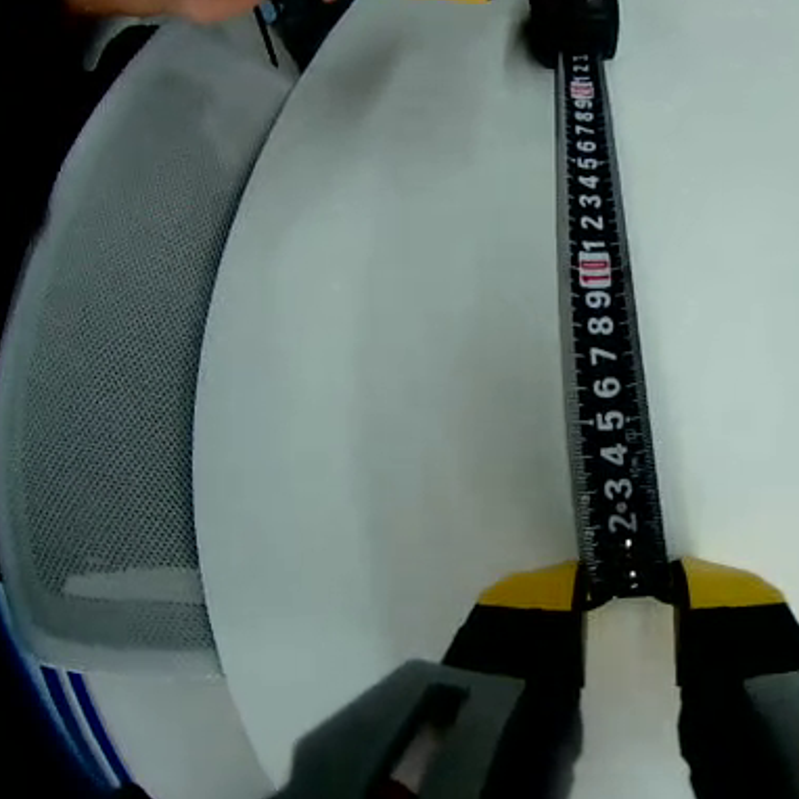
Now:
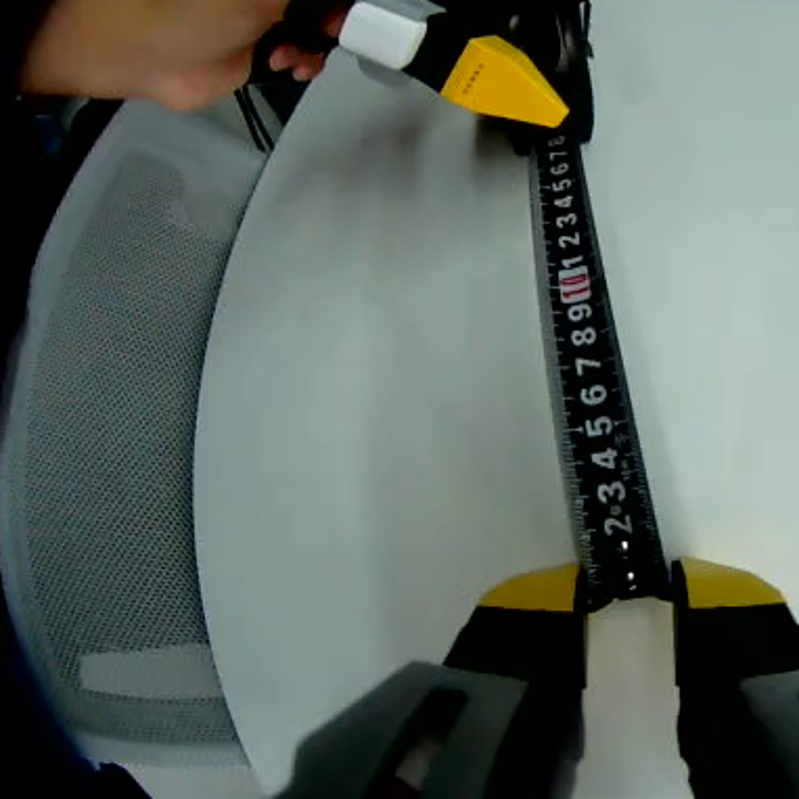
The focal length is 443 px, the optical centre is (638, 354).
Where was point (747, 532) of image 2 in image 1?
[738, 379]
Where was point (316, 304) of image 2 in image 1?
[348, 184]
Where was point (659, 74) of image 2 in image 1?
[681, 20]
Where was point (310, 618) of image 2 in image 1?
[290, 471]
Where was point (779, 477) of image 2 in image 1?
[769, 332]
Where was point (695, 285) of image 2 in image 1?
[700, 172]
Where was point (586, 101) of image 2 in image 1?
[612, 24]
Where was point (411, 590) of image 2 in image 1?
[399, 429]
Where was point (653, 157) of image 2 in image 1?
[670, 79]
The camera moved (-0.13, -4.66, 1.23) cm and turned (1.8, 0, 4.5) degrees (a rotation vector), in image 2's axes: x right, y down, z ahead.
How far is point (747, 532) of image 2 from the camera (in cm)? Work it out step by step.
Match in image 1: (738, 379)
Lens distortion: too large to triangulate
Depth: about 13.0 cm
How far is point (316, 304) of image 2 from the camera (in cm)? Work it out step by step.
Match in image 1: (348, 184)
Lens distortion: too large to triangulate
Depth: about 17.4 cm
